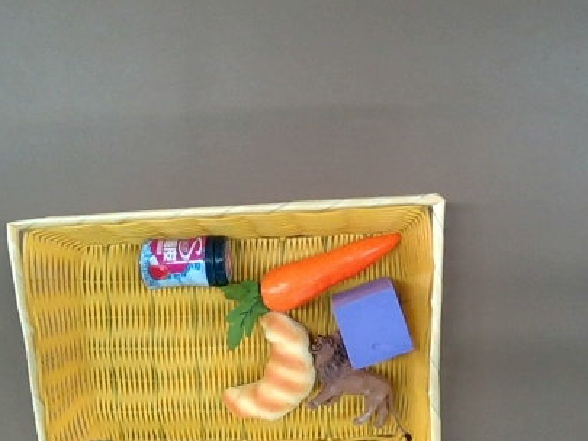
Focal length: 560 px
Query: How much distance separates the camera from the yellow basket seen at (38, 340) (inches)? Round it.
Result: 21
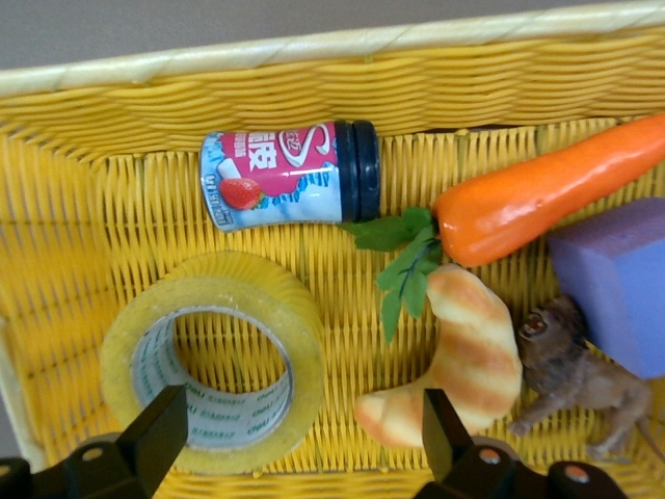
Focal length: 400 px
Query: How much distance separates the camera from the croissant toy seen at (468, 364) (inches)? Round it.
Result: 9
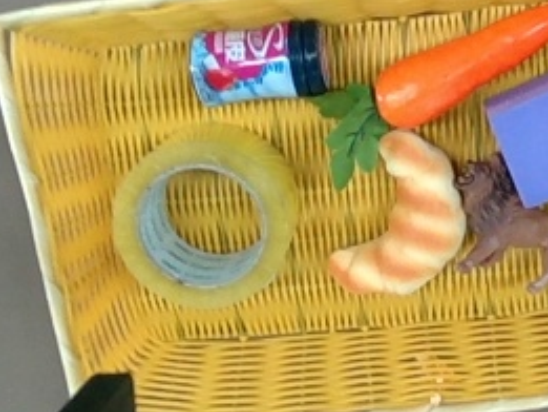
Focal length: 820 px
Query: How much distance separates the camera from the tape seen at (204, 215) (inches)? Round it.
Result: 23
